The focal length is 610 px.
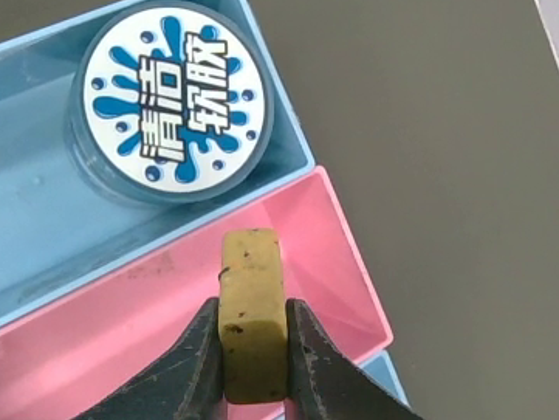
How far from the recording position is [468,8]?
0.328m

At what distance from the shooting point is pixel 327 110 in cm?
29.7

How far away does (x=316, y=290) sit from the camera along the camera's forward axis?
271 mm

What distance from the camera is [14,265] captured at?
0.238 metres

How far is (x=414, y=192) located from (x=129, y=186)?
175 millimetres

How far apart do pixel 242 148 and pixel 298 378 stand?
0.116 metres

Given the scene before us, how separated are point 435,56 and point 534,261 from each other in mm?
134

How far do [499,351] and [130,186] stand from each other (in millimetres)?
252

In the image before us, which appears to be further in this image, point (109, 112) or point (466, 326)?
point (466, 326)

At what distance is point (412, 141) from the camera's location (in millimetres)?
317

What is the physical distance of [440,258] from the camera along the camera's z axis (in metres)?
0.328

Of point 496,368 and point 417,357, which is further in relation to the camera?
point 496,368

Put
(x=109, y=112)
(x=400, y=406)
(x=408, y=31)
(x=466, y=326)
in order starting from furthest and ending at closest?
(x=466, y=326) > (x=408, y=31) > (x=109, y=112) > (x=400, y=406)

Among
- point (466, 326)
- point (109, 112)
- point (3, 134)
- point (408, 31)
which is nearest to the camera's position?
point (109, 112)

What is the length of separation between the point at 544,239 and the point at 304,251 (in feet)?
0.569

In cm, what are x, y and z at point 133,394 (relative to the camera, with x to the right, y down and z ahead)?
(-2.1, 2.7, 8.7)

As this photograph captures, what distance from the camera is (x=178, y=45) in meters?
0.193

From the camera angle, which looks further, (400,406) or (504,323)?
(504,323)

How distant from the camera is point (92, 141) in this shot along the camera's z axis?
18.3cm

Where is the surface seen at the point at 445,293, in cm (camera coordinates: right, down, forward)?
(9.0, 4.6, 33.0)

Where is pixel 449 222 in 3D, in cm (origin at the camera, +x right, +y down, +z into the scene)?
(9.2, 0.7, 32.9)

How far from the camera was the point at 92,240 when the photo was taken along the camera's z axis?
249 millimetres

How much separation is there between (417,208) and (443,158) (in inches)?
1.21
